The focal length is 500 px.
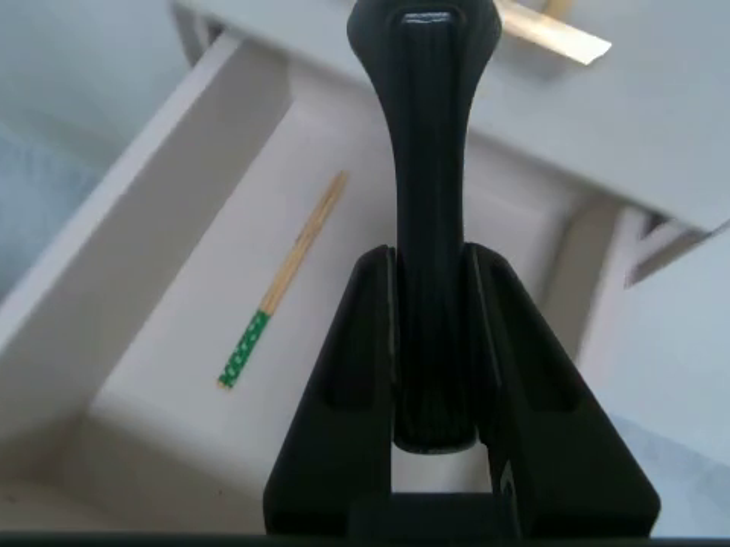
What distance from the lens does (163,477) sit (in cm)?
40.6

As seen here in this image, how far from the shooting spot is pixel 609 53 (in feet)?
0.856

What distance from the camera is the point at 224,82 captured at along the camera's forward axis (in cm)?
39.5

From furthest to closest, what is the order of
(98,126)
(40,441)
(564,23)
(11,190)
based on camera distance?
(11,190), (98,126), (40,441), (564,23)

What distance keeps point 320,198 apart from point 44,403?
0.281 meters

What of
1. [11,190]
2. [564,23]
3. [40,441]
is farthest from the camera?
[11,190]

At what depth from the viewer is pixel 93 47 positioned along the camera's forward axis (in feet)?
1.586

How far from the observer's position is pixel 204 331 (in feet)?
1.461

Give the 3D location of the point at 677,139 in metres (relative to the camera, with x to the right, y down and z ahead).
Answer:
(0.191, -0.082, 0.292)

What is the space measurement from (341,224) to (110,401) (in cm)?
25.2

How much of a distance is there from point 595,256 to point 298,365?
269mm

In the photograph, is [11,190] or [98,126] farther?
[11,190]

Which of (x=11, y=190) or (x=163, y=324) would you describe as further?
(x=11, y=190)

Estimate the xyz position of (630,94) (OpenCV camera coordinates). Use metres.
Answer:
(0.154, -0.104, 0.279)

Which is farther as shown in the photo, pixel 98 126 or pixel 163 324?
pixel 98 126

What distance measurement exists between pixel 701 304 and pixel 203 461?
456mm

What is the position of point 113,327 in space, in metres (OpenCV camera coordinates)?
(-0.198, 0.042, 0.403)

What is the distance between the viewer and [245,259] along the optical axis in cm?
47.0

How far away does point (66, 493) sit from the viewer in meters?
0.396

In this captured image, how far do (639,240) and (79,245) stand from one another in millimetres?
407

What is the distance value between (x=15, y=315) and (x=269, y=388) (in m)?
0.193

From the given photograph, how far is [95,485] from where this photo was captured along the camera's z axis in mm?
401

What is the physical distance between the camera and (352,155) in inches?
20.05
